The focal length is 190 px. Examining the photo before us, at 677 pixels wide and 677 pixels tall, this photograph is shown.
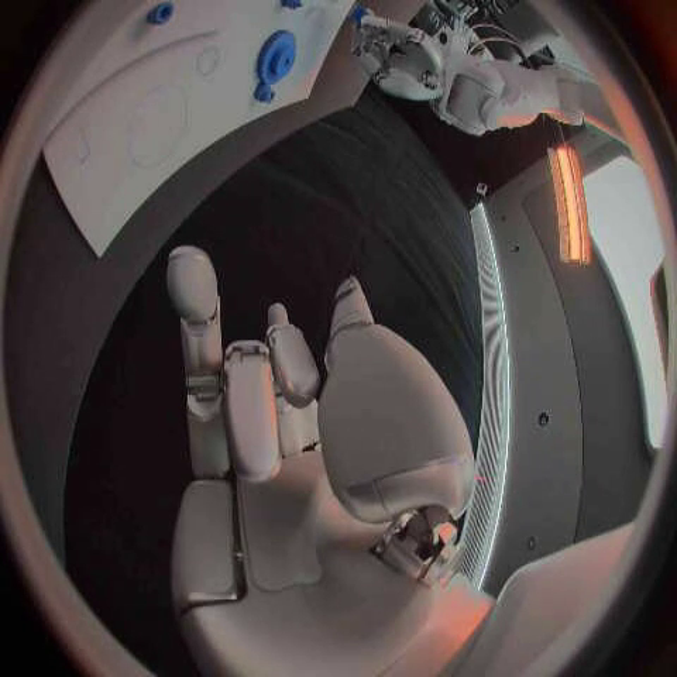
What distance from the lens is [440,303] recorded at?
1.06 meters

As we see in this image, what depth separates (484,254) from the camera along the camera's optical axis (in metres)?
1.52

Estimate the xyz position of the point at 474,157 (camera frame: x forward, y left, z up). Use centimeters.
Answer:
(154.7, -176.0, 181.4)

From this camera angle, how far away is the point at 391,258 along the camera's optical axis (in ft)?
3.08

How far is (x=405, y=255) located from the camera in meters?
1.00

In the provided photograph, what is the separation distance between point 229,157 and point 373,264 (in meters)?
0.76

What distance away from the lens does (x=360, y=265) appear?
32.99 inches

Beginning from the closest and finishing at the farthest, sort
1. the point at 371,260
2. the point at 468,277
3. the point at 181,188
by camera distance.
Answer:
the point at 181,188 → the point at 371,260 → the point at 468,277

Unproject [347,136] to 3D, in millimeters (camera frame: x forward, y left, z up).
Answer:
(1040, -101, 1140)

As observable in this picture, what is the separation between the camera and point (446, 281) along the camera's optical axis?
1.15m

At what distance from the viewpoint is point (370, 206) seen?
0.96 meters

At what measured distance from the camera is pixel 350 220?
2.861 ft

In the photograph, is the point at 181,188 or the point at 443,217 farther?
the point at 443,217

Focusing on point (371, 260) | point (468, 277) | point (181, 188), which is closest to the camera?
point (181, 188)

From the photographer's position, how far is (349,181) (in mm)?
935

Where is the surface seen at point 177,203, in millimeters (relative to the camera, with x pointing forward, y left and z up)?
(165, 193, 134)

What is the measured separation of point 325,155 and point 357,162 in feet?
0.81

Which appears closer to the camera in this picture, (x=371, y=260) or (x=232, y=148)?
(x=232, y=148)

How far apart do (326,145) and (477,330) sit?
4.903ft

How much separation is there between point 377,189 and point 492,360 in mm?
1258

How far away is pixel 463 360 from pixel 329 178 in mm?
1197

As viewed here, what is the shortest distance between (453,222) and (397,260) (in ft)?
3.58

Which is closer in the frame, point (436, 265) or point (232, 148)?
point (232, 148)
